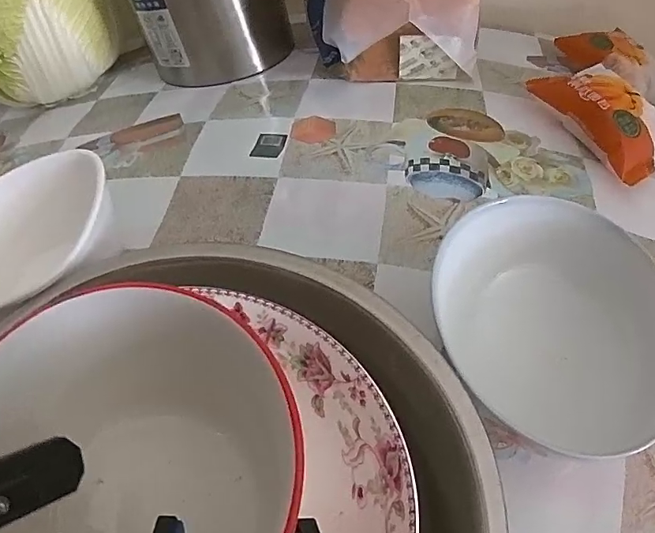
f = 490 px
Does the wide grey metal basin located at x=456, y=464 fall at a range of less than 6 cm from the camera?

No.

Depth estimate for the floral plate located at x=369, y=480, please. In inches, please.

~5.8 in.

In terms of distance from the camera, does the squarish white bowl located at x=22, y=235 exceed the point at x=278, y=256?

Yes.

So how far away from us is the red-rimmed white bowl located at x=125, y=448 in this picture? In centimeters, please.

~15.0 cm.

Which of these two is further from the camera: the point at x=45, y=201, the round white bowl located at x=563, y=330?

The point at x=45, y=201.

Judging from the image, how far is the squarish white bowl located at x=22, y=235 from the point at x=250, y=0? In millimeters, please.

~254 mm.

